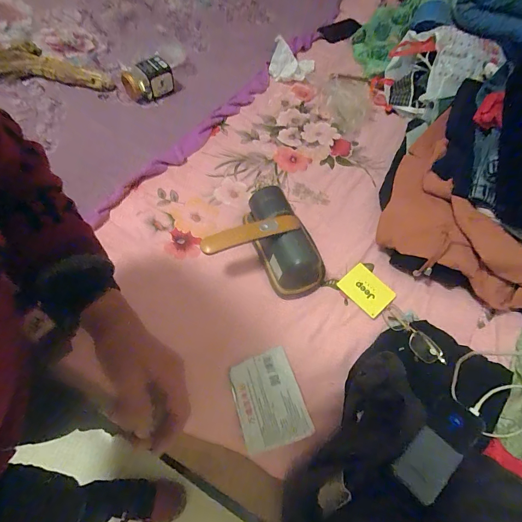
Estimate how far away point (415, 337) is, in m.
0.52
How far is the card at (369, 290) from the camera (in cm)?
58.6
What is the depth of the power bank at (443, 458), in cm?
38.7
